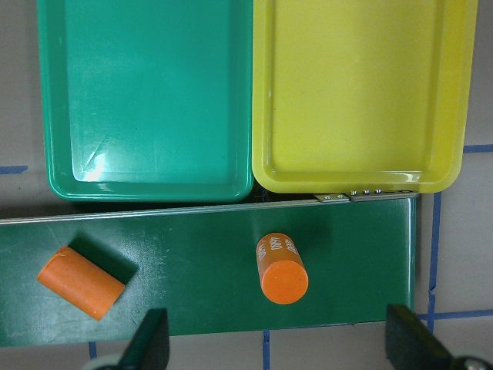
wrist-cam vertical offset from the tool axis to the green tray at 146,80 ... Up: 6.1 in.
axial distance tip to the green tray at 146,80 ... 11.9 in.
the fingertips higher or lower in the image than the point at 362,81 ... Lower.
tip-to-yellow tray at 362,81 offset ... Right: 5.2 in, then up: 6.1 in, then forward: 12.4 in.
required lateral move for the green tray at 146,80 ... Left.
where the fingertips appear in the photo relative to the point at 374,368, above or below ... Above.
